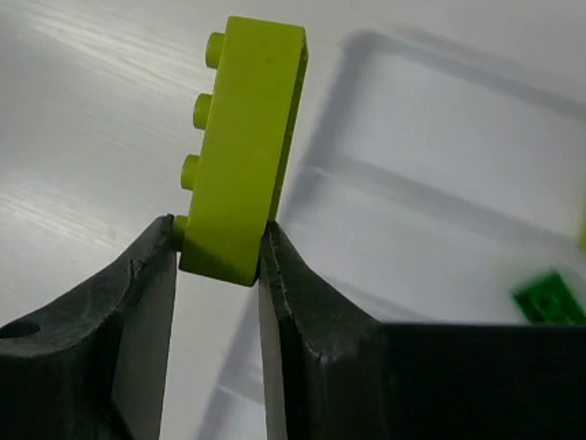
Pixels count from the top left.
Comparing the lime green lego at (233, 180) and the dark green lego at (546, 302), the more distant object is the dark green lego.
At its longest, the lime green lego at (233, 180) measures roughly 2.5 in.
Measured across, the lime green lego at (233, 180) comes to 0.8 in.
